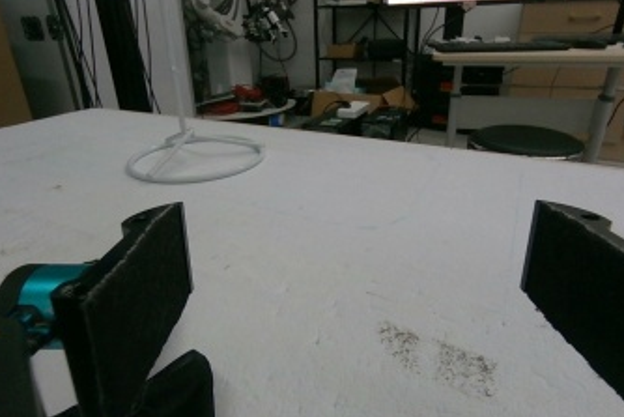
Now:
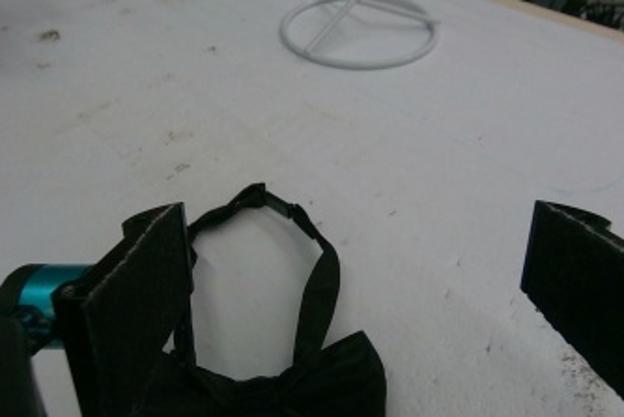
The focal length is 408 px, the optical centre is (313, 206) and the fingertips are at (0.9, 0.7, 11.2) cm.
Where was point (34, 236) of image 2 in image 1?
out of view
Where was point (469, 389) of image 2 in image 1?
[303, 375]
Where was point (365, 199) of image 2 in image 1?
[202, 262]
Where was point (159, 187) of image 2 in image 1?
out of view
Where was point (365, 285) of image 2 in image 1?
[201, 321]
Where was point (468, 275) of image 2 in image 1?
[296, 295]
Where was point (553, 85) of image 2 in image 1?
[355, 170]
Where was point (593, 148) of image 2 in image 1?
[387, 200]
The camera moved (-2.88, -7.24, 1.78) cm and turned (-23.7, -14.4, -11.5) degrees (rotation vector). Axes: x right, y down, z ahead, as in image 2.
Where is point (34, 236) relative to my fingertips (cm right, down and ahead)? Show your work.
In image 1: out of view, so can't triangulate
Depth by eye ≈ 21.2 cm
Right of the camera ≈ -14.7 cm
Down from the camera ≈ 1.6 cm
From the fingertips = (right, down, depth) - fingertips = (-14.7, 1.6, 21.2) - (0.9, 0.7, 11.2) = (-15.6, 0.9, 10.0) cm
Would closing now pinch that exact spot? no
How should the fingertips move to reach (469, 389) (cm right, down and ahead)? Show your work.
In image 1: (303, 375)
Lens distortion: small
Corrected for the turn = (303, 375) rotated by (23.7, 14.4, 11.5) degrees = (389, 204)
Disparity in y = 204 - 389 = -185 px
Pixels from centre = 204 - 206 = -2 px
Depth = (focal length · move down - pixels from centre · move ahead) / disparity = (408 · (-7.24) - (-2) · 1.78) / (-185) = (-2953.92 - (-3.56)) / (-185) = -2950.36 / (-185) = 15.9 cm
Right of the camera = (x - centre x) · depth / focal length = (469 - 313) · 15.9 / 408 = 6.1 cm
Down from the camera = (y - centre y) · depth / focal length = (389 - 206) · 15.9 / 408 = 7.1 cm
From the fingertips = (right, down, depth) - fingertips = (6.1, 7.1, 15.9) - (0.9, 0.7, 11.2) = (5.2, 6.4, 4.7) cm
Would closing now pinch that exact spot? no
